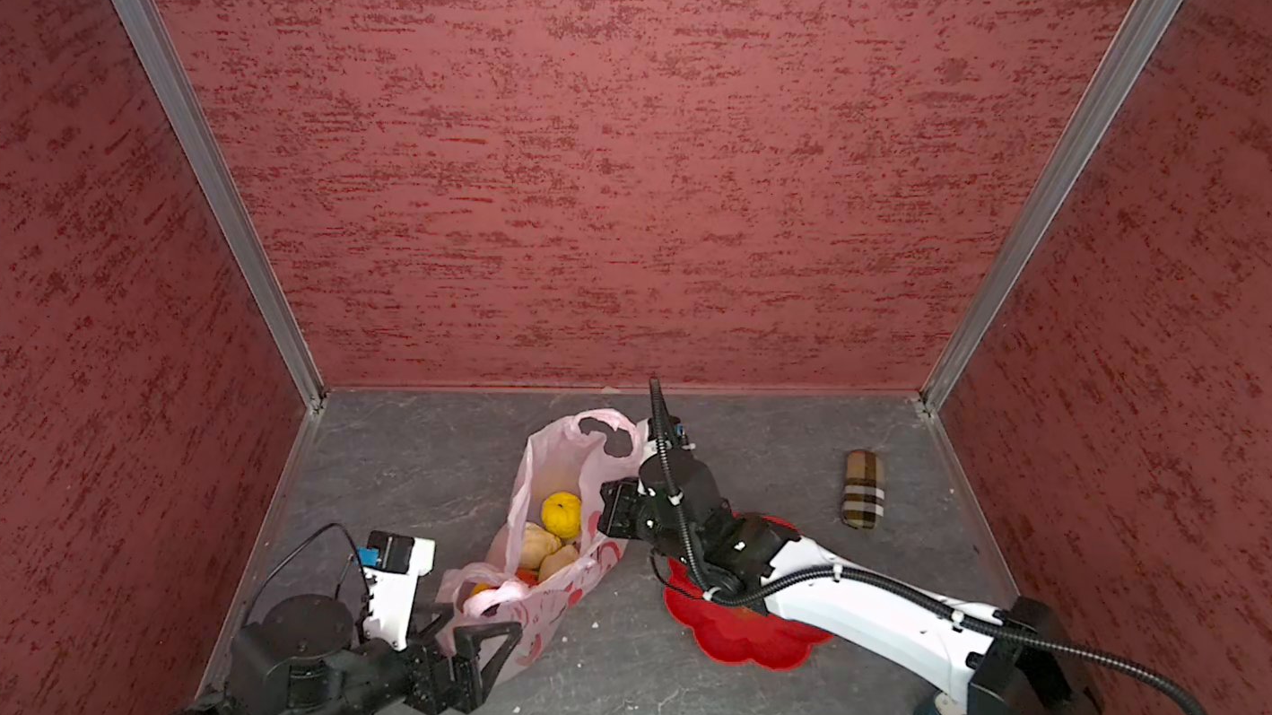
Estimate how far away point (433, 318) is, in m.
1.140
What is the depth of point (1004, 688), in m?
0.431
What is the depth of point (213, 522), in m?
0.954
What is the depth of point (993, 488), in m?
1.112
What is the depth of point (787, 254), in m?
1.036
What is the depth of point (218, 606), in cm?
97.2
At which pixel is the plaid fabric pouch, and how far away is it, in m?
(865, 492), 1.056 m
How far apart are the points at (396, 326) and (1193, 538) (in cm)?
116.4
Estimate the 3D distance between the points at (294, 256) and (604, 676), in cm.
81.5
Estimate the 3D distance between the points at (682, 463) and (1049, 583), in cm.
70.9
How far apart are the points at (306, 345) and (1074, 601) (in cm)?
130.6
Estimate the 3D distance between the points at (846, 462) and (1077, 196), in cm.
49.6
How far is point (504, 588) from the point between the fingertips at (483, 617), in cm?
5.9
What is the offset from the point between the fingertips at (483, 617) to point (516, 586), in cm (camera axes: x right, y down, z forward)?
3.6, -3.7, -3.5
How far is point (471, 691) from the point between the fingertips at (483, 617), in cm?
10.4
